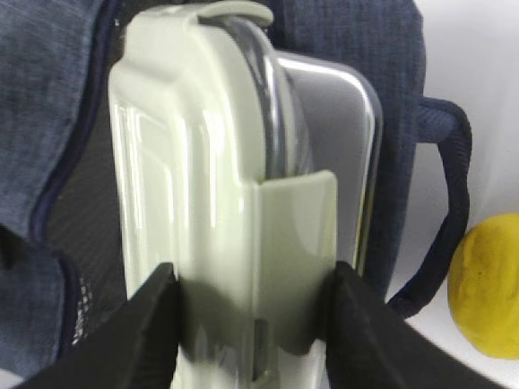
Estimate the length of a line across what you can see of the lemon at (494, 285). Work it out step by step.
Actual size ~ 6.6 cm
Endpoints: (494, 217), (494, 357)
Size in pixels = 357 - 217 = 140 px
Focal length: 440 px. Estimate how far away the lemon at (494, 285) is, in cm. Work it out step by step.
Distance from the camera = focal length * actual size / size in pixels = 440 * 6.6 / 140 = 20.7 cm
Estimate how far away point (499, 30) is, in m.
0.260
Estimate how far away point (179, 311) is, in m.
0.108
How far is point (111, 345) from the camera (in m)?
0.079
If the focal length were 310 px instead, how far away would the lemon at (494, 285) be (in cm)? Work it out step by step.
Distance from the camera = focal length * actual size / size in pixels = 310 * 6.6 / 140 = 14.6 cm
